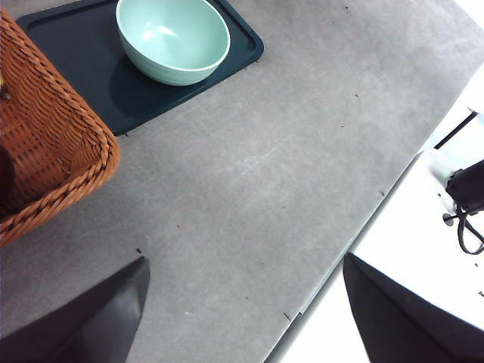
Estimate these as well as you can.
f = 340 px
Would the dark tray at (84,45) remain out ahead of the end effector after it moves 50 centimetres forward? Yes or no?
no
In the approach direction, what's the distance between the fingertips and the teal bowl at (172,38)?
35.8 centimetres forward.
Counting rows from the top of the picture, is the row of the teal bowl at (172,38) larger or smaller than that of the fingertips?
The row number is smaller for the teal bowl at (172,38).
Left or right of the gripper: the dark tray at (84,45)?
I'm going with left.
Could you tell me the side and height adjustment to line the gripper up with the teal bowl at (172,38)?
9.4 centimetres to the left and 8.8 centimetres up, then it's aligned.
